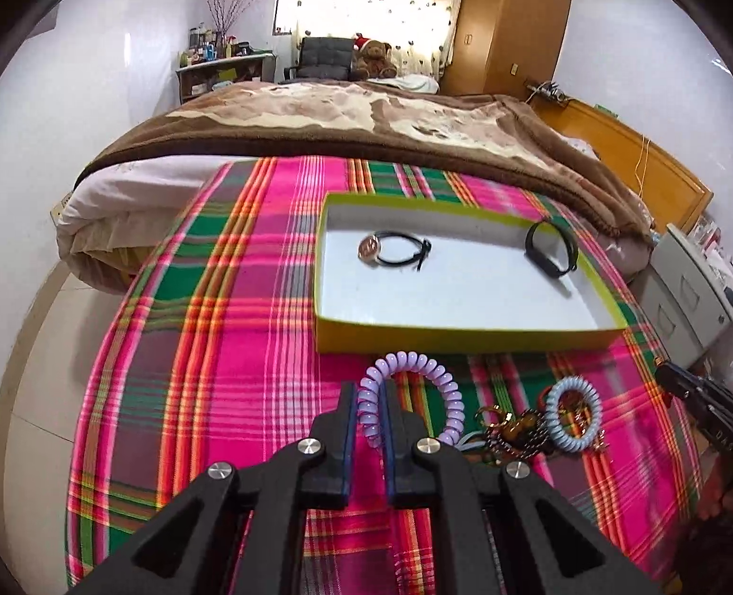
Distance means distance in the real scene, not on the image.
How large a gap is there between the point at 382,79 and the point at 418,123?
145.0 cm

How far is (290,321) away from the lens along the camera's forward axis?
0.190 m

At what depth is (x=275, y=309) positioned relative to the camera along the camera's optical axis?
195mm

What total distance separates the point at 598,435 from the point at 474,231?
228 mm

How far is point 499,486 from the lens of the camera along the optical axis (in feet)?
0.196

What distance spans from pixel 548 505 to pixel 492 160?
653 millimetres

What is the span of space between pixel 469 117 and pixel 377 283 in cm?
144.6

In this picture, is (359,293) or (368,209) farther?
(368,209)

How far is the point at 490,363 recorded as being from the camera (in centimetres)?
18.9

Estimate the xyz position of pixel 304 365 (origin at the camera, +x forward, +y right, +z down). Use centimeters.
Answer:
(17.0, -3.8, 4.1)

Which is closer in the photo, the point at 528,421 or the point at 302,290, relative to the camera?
the point at 528,421

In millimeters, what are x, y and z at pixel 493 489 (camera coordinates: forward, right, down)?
(59, 34, 50)

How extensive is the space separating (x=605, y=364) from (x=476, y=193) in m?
0.278

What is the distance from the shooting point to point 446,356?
0.189m

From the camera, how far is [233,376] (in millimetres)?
157

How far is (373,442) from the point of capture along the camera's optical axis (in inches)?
4.55

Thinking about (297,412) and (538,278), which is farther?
(538,278)

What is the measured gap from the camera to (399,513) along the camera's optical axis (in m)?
0.118

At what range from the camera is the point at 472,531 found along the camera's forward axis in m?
0.042

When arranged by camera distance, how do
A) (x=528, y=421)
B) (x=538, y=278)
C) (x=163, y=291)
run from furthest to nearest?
(x=538, y=278) → (x=163, y=291) → (x=528, y=421)

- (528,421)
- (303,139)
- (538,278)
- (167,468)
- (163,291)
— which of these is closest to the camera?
(167,468)

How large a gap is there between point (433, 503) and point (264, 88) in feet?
5.529

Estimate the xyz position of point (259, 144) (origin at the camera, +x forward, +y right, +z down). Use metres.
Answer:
(0.466, -0.199, -0.289)
